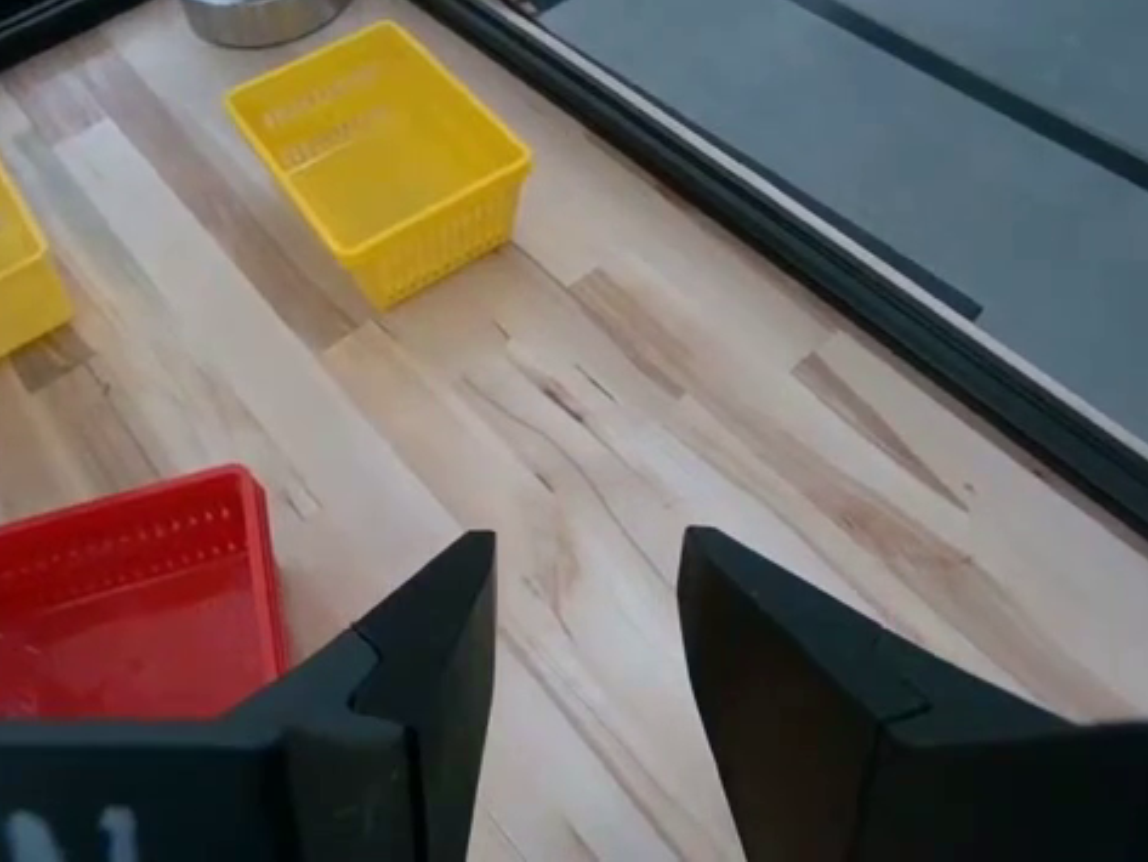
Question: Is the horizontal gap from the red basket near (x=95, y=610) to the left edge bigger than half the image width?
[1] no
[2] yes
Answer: 1

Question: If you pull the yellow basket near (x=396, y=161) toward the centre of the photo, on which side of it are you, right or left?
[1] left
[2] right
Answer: 2

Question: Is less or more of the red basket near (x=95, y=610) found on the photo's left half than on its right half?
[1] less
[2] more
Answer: 2

